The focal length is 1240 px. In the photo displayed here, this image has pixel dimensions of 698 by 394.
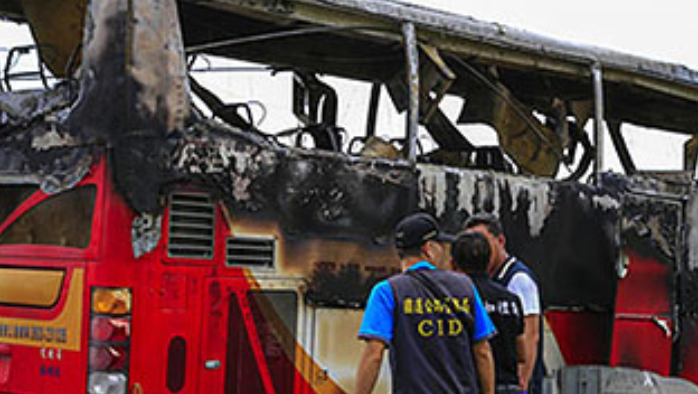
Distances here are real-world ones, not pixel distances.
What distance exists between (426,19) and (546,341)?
243cm

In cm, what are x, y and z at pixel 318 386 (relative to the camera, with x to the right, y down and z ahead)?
(-17, 109, 713)

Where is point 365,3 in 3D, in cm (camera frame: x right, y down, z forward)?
(10, -118, 763)

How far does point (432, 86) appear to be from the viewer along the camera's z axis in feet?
26.2

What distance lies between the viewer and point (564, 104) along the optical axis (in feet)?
29.9

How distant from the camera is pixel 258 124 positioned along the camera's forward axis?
7616 millimetres

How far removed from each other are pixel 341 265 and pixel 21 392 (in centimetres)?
193

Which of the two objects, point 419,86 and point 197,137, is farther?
point 419,86

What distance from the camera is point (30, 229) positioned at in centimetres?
690

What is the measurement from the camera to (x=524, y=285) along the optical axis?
21.3 ft

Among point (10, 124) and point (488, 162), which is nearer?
point (10, 124)

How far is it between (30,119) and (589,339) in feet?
14.3

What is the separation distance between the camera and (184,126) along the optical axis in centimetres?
660

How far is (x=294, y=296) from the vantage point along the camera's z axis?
7.01 meters

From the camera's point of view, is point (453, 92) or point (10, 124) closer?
point (10, 124)

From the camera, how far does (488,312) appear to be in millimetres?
6024

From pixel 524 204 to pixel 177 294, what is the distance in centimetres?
289

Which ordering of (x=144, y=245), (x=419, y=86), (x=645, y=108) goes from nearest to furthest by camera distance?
(x=144, y=245)
(x=419, y=86)
(x=645, y=108)

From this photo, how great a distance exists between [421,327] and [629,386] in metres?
3.60

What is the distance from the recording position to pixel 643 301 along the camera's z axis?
29.9 feet

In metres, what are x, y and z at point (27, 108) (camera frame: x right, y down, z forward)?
(-1.80, -0.49, 7.06)

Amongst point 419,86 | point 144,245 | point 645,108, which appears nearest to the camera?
point 144,245

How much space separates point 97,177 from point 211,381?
1233mm
